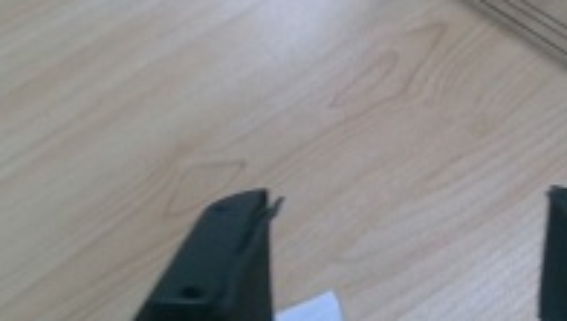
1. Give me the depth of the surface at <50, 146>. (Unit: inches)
~9.1 in
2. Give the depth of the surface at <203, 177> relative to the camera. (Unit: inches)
~8.5 in
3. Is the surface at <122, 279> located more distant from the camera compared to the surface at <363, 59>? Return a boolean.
False
